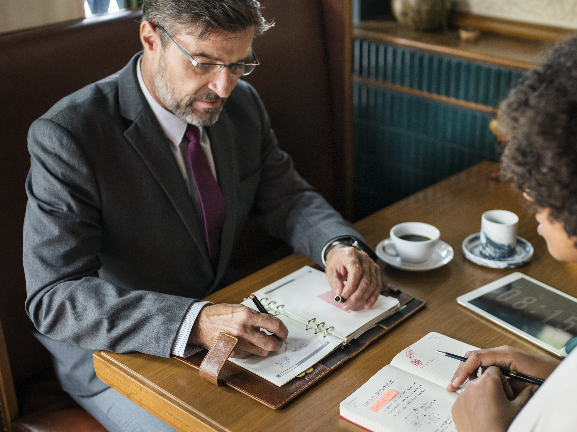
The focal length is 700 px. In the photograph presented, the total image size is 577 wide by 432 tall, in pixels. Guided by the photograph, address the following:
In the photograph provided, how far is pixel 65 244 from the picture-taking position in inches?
57.4

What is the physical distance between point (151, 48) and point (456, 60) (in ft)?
4.22

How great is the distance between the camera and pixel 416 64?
264cm

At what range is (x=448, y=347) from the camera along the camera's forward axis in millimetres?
1292

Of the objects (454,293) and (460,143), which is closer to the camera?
(454,293)

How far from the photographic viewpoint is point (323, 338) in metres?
1.32

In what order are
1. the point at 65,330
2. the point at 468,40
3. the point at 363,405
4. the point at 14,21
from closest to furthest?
1. the point at 363,405
2. the point at 65,330
3. the point at 14,21
4. the point at 468,40

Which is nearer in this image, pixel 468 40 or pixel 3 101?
pixel 3 101

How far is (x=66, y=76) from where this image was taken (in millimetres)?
1792

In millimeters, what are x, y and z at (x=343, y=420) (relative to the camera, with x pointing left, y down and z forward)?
(-89, 333, 1128)

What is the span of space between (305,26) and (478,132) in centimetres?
73

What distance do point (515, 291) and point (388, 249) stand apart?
320 mm

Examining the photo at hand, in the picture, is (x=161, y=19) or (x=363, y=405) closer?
(x=363, y=405)

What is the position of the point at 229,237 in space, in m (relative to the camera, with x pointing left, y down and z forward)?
(0.15, 0.05, 1.79)

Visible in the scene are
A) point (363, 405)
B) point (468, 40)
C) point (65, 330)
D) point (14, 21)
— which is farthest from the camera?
point (468, 40)

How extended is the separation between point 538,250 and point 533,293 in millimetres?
223

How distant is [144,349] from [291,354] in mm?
278

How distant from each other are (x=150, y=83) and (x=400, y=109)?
4.45ft

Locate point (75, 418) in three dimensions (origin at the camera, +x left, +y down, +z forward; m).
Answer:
(0.51, 0.49, 1.71)

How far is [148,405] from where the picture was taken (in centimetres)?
126

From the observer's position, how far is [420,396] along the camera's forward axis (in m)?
1.16

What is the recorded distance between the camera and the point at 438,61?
101 inches

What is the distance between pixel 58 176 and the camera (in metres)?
1.50
